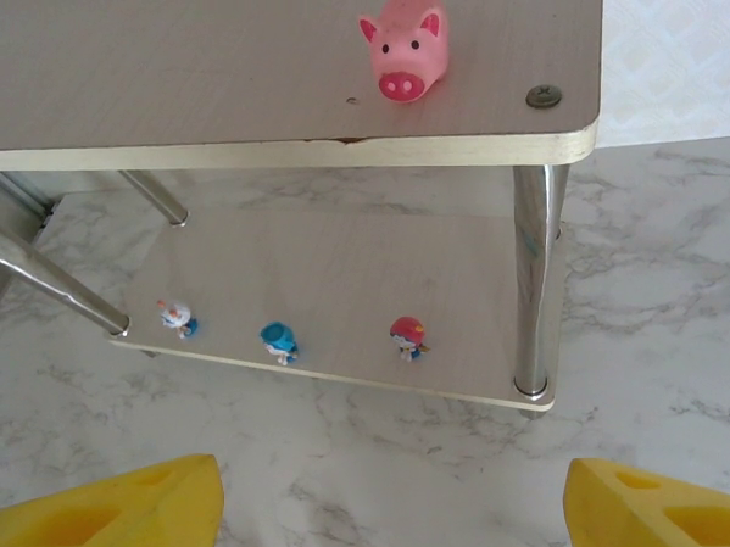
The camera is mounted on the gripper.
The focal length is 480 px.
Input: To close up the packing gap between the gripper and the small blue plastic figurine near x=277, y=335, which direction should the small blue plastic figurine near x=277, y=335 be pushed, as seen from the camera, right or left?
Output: right
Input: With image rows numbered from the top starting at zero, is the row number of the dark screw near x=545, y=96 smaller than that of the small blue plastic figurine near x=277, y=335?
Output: yes
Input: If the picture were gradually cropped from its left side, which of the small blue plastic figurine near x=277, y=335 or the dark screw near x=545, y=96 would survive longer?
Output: the dark screw
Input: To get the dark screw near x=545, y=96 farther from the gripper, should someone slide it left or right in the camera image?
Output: right
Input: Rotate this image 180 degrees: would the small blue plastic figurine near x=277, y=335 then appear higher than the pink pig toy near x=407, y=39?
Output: yes
